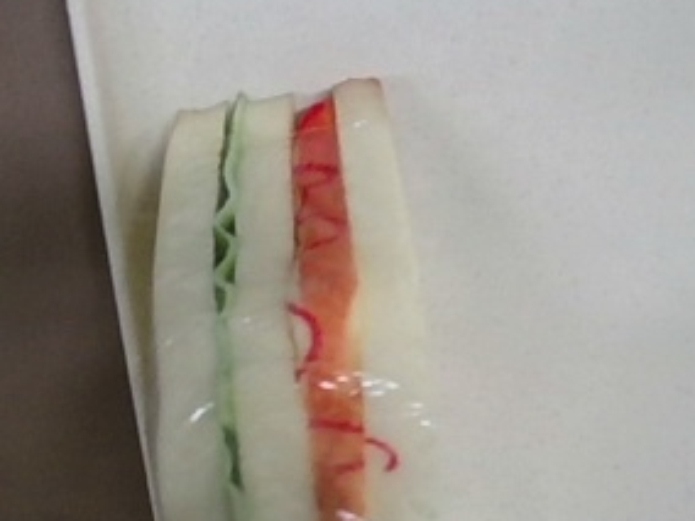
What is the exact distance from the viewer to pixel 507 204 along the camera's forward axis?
0.227 m

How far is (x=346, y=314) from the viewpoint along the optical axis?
15.1 cm

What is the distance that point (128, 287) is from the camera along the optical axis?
8.68 inches

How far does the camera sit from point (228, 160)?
18.1cm

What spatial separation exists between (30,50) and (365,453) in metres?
0.126

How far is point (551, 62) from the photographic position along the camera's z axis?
22.1 centimetres

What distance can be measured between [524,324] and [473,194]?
0.035 metres

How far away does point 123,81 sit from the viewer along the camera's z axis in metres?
0.212

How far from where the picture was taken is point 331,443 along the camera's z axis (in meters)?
0.146

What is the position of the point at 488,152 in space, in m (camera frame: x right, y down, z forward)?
(0.033, -0.025, 0.224)

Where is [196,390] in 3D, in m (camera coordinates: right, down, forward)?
(-0.024, 0.020, 0.151)

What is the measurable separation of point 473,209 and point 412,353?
0.268ft

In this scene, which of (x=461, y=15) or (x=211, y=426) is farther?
(x=461, y=15)

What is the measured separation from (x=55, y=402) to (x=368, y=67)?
0.358 ft

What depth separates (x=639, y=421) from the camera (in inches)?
9.55

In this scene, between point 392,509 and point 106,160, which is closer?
point 392,509

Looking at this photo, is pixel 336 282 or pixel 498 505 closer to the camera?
pixel 336 282

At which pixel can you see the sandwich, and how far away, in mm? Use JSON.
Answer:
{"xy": [287, 434], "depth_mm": 146}
